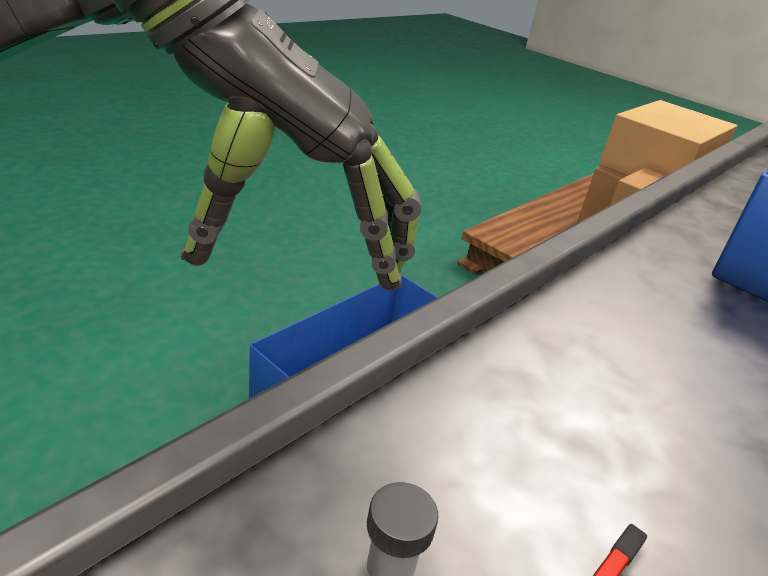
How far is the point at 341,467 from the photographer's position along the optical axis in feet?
1.929

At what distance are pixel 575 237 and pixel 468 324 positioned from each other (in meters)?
0.302

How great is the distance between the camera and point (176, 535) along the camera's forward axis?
0.508 metres

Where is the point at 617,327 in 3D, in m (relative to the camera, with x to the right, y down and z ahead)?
(0.319, 0.054, 0.848)

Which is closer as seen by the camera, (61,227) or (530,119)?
(61,227)

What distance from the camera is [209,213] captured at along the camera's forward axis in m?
0.349

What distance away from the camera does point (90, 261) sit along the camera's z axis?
7.530ft

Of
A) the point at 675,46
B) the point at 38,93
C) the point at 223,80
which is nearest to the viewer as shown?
the point at 223,80

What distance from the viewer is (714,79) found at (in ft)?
17.816

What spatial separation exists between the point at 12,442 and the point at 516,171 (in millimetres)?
2861

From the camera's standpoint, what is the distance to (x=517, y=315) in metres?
0.839

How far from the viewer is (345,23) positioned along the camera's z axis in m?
6.363

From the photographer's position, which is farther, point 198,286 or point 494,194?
point 494,194

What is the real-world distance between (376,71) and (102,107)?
2229mm

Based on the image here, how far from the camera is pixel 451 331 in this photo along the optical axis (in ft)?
2.446

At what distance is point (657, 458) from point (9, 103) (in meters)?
3.837

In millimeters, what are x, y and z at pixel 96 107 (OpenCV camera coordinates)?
(-1645, -1033, 3557)

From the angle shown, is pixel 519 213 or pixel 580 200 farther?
pixel 580 200

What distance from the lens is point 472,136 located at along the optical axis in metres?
4.011

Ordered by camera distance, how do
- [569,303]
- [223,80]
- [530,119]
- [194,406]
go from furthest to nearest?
[530,119]
[194,406]
[569,303]
[223,80]

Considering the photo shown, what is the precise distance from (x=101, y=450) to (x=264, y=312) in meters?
0.734

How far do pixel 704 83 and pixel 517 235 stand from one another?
4.026 metres

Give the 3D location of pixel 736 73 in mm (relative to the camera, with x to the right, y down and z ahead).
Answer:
(3007, -1830, 5301)
